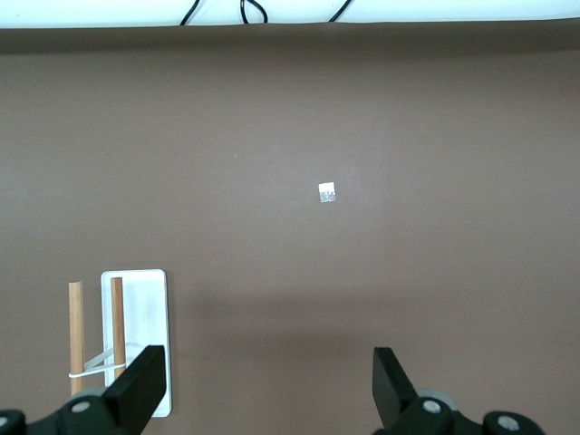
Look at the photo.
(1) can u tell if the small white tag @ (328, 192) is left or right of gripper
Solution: Right.
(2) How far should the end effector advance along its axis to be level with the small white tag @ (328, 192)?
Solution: 418 mm.
